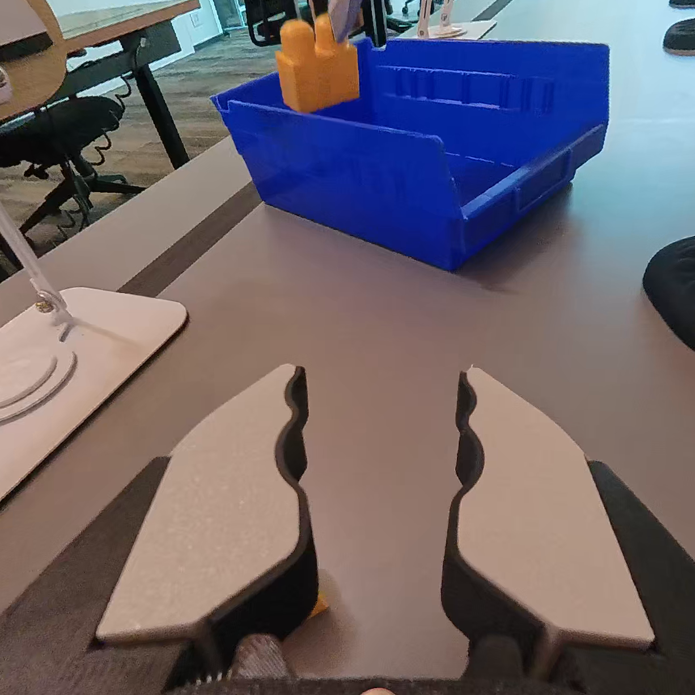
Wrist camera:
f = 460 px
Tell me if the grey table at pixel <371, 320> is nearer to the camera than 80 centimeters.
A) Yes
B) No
A
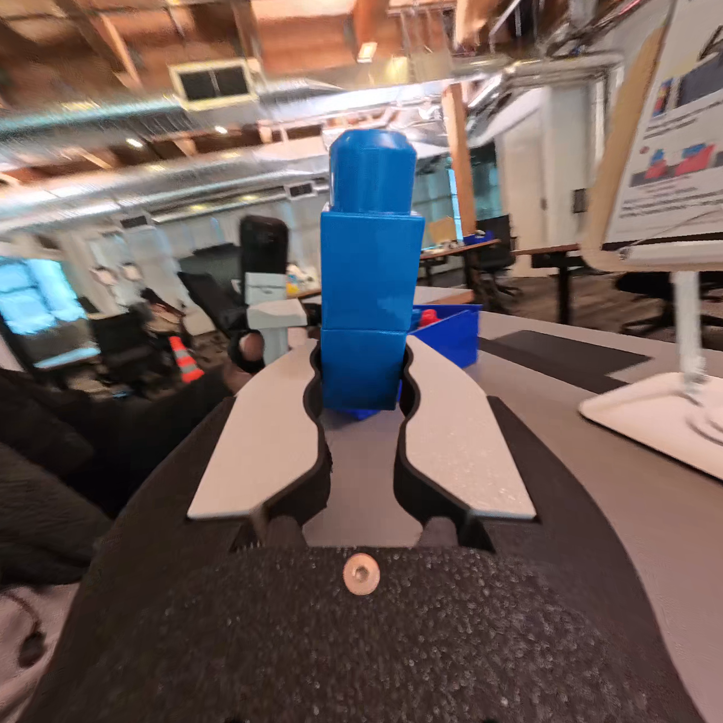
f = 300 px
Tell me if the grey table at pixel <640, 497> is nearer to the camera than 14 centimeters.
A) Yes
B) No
B
